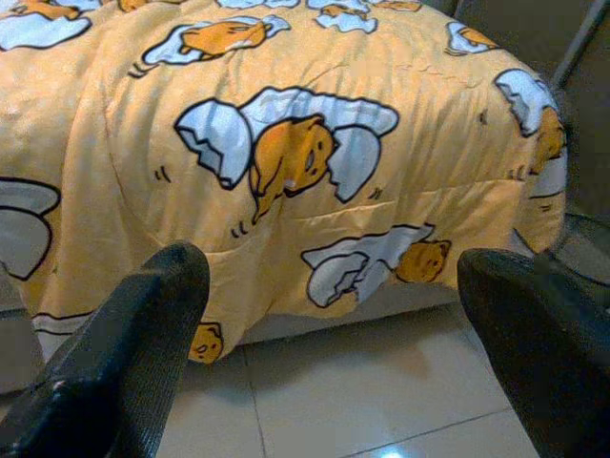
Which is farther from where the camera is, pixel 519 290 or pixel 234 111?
pixel 234 111

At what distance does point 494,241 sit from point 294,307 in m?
0.373

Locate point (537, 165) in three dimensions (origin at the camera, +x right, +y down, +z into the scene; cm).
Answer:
(39.6, -10.6, 64.8)

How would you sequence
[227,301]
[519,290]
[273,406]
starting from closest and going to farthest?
1. [519,290]
2. [227,301]
3. [273,406]

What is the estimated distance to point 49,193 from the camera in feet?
1.610

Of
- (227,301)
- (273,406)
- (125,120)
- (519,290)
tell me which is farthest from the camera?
(273,406)

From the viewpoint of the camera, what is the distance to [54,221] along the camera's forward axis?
51.1 centimetres

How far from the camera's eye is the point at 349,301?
27.27 inches

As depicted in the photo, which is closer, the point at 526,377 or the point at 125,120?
the point at 526,377

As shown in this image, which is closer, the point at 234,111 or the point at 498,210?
the point at 234,111

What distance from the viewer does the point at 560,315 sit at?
67mm

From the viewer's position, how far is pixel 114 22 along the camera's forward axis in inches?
22.63

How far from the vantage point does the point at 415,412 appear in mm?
798

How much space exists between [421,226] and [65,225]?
531mm

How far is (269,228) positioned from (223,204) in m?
0.079

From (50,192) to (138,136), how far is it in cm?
13.6

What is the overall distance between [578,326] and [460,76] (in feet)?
2.135

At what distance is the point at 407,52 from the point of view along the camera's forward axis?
0.649 m

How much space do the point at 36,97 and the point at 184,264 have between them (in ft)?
1.672

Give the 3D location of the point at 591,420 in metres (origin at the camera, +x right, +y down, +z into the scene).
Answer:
(0.046, 0.031, 0.062)

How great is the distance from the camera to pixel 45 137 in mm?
466

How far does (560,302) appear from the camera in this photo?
0.068 m

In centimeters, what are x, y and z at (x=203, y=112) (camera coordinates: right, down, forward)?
(-12.7, -14.7, 48.9)
